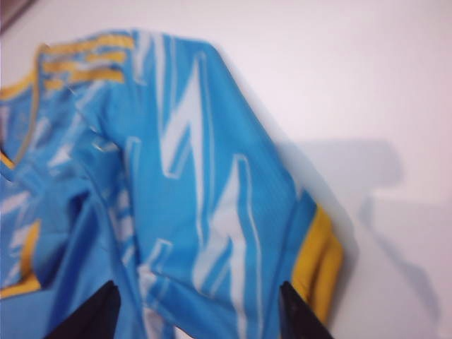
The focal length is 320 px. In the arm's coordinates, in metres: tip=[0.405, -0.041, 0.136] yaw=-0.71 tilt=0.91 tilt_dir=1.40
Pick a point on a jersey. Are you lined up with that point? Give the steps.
Jersey: at (222, 229)
Spot straight below the gripper: (308, 269)
Error right in the image ~ -0.063 m
Error up in the image ~ 0.020 m
Image right, in the arm's axes = (cos(yaw), sin(yaw)) = (cos(-0.71), sin(-0.71)) = (0.758, -0.652)
Image up, in the arm's axes = (-sin(yaw), cos(yaw)) = (0.652, 0.758)
Move = error right * image right + error up * image up = -0.063 * (0.758, -0.652) + 0.020 * (0.652, 0.758) = (-0.035, 0.056) m
Goal = tip + move = (0.405, -0.041) + (-0.035, 0.056) = (0.370, 0.015) m
Distance to move = sqrt((-0.035)**2 + 0.056**2) = 0.066 m
Lined up (within 0.02 m)? 0.066 >= 0.02, so no
